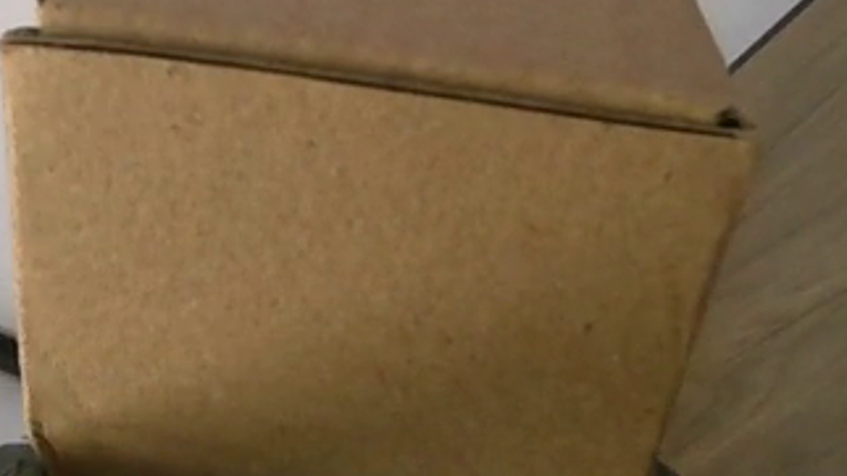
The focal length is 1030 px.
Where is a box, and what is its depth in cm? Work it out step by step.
Location: (380, 153)
Edges: (20, 285), (726, 232)
Span in the image = √((726 - 20)² + (285 - 232)²) = 708 px
True span ≈ 5.1 cm
Depth = focal length × true span / span in the image = 1030 × 5.1 / 708 = 7.4 cm
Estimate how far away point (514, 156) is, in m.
0.07
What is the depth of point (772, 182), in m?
0.46
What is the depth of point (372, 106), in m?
0.07
